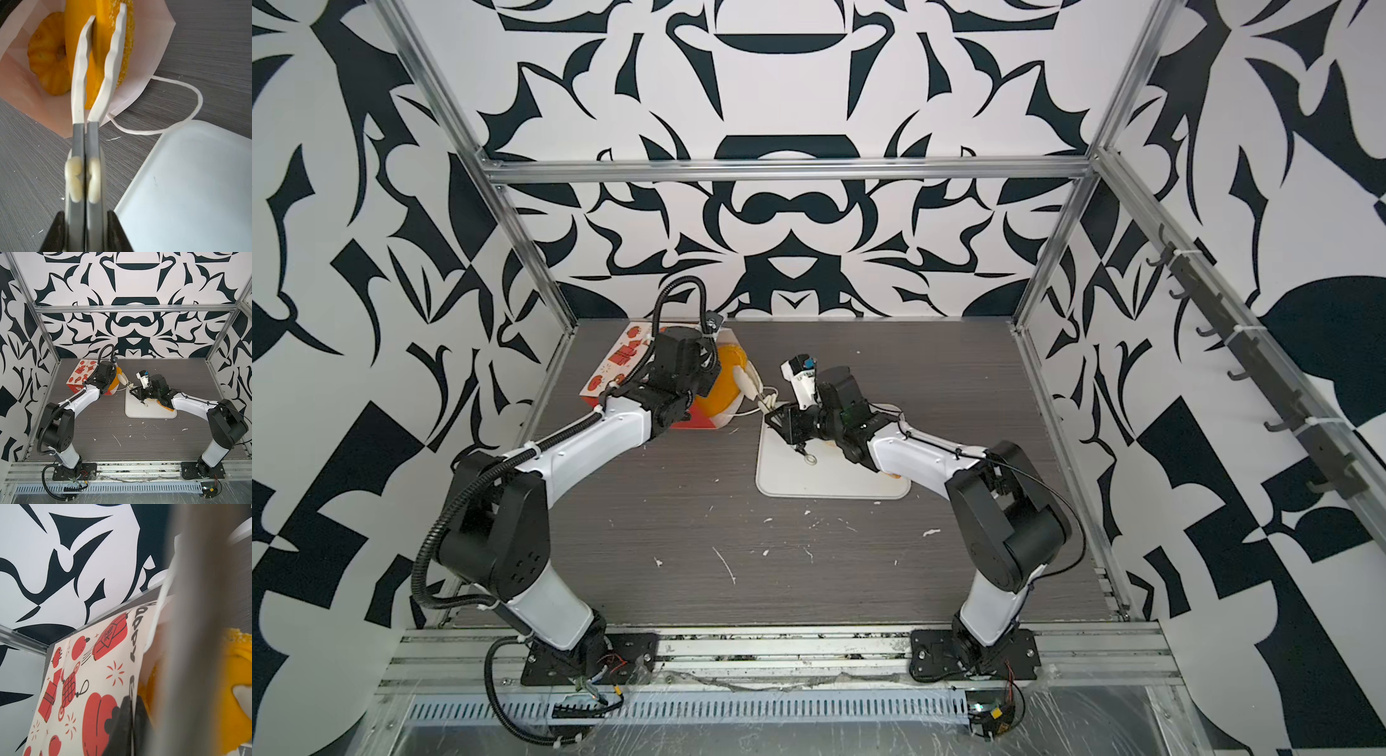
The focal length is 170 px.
What distance separates the flat white tray located at 225,192 from the camera? Answer in millimeters. Answer in a sentence. Answer: The depth of the flat white tray located at 225,192 is 199 millimetres.
Between the spot at pixel 250,206 and the spot at pixel 132,127, how much farther out is the latter? Answer in millimeters. Answer in a sentence. Answer: The front-to-back separation from the spot at pixel 250,206 back to the spot at pixel 132,127 is 70 millimetres.
what's the real distance the spot at pixel 183,225 to the flat white tray located at 225,192
Answer in millimeters. Answer in a sentence. Answer: Between the spot at pixel 183,225 and the flat white tray located at 225,192, the distance is 51 millimetres.
Where along the depth axis is the spot at pixel 127,164, counting from the camera? Answer in millimeters. Answer in a sentence. Answer: From the lens, the spot at pixel 127,164 is about 243 millimetres away.
Say whether the spot at pixel 124,25 is located less than 86 millimetres from the camera that shot this. Answer: no
what is distance of the spot at pixel 183,225 to the camera
Answer in millimeters. Answer in a sentence. Answer: The camera sees the spot at pixel 183,225 at a depth of 198 millimetres.
Find the depth of the spot at pixel 244,228. Answer in millimeters. Answer in a sentence. Answer: The distance from the camera to the spot at pixel 244,228 is 185 millimetres.
